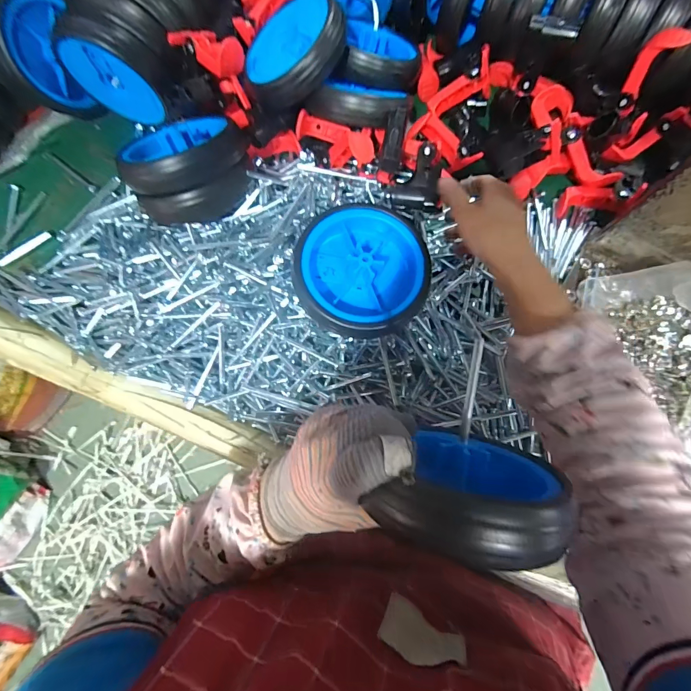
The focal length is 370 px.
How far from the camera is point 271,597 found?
27.2 cm

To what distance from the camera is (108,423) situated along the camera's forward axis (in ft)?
3.68

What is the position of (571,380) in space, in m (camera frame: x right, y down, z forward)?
(0.172, 0.026, 0.276)

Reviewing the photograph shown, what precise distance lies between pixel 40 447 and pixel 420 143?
4.268ft

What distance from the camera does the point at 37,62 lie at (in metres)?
0.46

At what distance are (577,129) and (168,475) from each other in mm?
1202

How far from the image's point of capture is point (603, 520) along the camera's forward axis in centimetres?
25.4

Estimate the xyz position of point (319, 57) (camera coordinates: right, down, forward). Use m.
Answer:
(-0.028, -0.316, 0.395)

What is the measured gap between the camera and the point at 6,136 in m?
0.50

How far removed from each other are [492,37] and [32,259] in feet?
2.13

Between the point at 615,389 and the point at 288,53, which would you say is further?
the point at 288,53

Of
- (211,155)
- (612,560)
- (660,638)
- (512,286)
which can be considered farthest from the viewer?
(211,155)

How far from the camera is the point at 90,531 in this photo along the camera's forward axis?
1.04 m

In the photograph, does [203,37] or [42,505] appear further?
[42,505]

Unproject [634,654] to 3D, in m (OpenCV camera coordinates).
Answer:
(0.160, 0.170, 0.204)

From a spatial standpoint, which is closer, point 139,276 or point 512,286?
point 512,286

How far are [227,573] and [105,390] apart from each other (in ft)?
0.85

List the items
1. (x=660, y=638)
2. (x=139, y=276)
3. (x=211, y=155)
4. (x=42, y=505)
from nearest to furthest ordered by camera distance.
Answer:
(x=660, y=638) → (x=211, y=155) → (x=139, y=276) → (x=42, y=505)

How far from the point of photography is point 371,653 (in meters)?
0.25

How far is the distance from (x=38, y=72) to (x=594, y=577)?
0.77 meters

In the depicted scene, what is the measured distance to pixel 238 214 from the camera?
0.43 metres

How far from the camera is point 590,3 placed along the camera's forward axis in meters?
0.41

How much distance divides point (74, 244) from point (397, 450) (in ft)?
1.68
